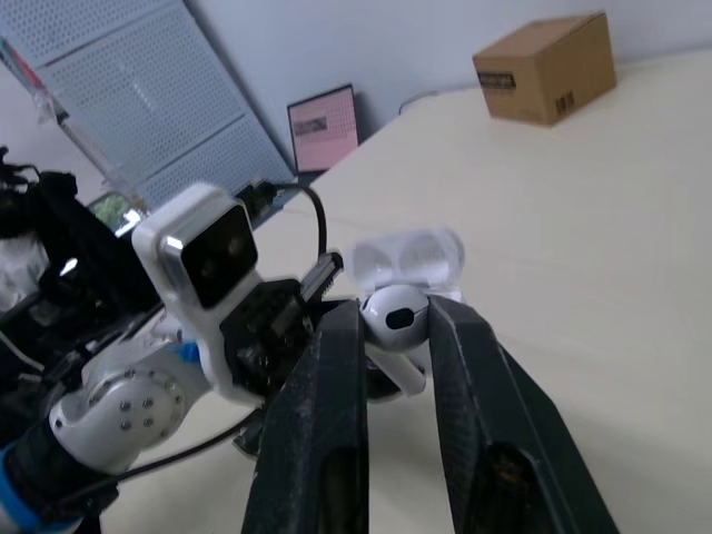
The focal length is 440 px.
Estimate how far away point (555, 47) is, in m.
0.490
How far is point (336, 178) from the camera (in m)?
0.756
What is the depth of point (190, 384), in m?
0.264
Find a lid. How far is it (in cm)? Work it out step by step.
Location: (426, 258)
Opposite edges: (345, 264), (463, 256)
Span in pixels = sqrt((463 - 345)^2 + (264 - 256)^2) = 118 px
Real span ≈ 3.2 cm
Depth = focal length * real span / span in pixels = 440 * 3.2 / 118 = 11.9 cm
